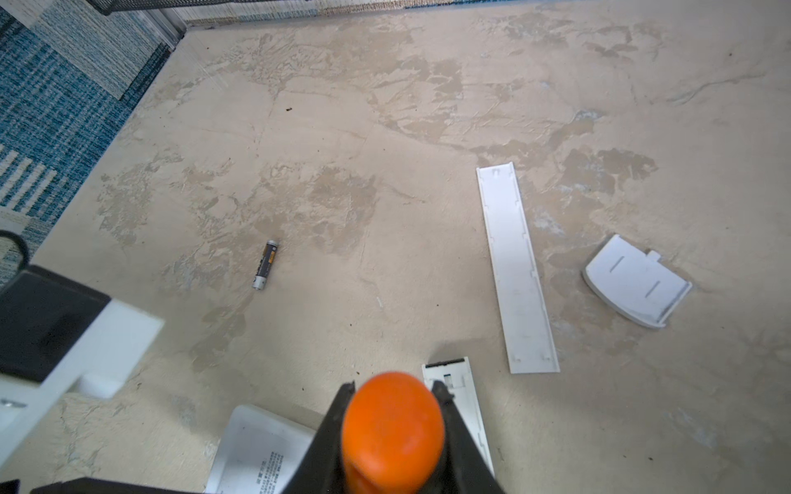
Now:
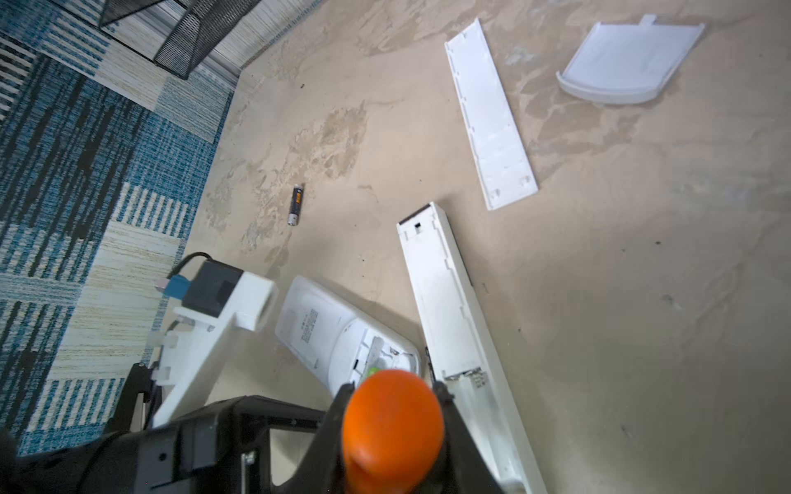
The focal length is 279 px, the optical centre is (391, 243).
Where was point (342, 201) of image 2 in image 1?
[334, 287]
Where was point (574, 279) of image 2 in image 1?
[584, 472]
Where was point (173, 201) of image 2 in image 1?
[32, 163]
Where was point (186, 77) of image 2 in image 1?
[107, 11]
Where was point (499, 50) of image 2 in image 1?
[529, 206]
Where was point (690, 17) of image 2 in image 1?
[680, 269]
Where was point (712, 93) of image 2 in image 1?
[691, 342]
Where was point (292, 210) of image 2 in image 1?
[261, 271]
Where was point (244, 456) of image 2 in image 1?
out of view
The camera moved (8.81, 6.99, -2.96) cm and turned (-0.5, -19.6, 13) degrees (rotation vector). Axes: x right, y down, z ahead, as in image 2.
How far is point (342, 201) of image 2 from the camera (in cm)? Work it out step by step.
Match in image 1: (334, 287)
Lens distortion: small
Without the rotation = (334, 287) rotated by (0.5, 19.6, -13) degrees = (441, 285)
Parallax in x = 441 − 342 = 99 px
Pixels from centre = 441 − 391 = 50 px
Depth = (focal length × move right − pixels from centre × move ahead) / parallax = (279 × 8.81 − 50 × (-2.96)) / 99 = (2457.99 − (-148)) / 99 = 2605.99 / 99 = 26.3 cm
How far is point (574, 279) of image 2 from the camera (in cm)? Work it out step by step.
Match in image 1: (584, 472)
Lens distortion: small, but non-square pixels can throw off triangulation
Estimated depth ≈ 13.7 cm
